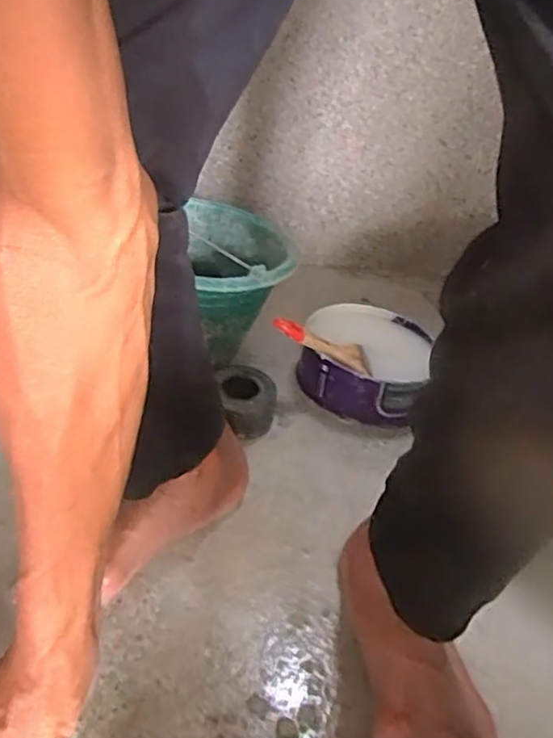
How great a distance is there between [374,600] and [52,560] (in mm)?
300

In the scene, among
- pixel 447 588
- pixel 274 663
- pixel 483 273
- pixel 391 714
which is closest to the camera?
pixel 483 273

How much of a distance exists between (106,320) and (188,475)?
11.71 inches

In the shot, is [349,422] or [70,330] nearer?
[70,330]

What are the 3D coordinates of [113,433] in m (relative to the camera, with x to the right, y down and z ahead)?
(-0.083, 0.030, 0.315)

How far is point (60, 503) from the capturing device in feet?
1.029

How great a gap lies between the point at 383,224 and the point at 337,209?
0.331ft

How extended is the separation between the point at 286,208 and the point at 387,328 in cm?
30.2

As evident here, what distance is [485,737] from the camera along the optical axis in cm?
50.6

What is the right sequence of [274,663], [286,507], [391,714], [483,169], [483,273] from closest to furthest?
[483,273], [391,714], [274,663], [286,507], [483,169]

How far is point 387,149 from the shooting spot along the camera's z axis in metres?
1.032

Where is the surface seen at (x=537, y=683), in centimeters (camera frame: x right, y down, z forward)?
(20.4, 24.2, 58.1)

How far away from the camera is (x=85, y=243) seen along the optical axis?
0.845 ft

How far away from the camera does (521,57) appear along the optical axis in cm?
29.6

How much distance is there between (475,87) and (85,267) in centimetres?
97.3

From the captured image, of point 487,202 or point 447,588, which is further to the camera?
point 487,202

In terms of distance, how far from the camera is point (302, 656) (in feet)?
1.805

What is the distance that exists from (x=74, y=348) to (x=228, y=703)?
0.342 m

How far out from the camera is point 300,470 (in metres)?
0.725

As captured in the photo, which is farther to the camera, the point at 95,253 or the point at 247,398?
the point at 247,398

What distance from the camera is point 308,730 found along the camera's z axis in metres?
0.513

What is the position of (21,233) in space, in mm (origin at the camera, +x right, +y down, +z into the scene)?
(-110, -58, 249)

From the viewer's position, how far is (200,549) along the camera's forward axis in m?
0.613
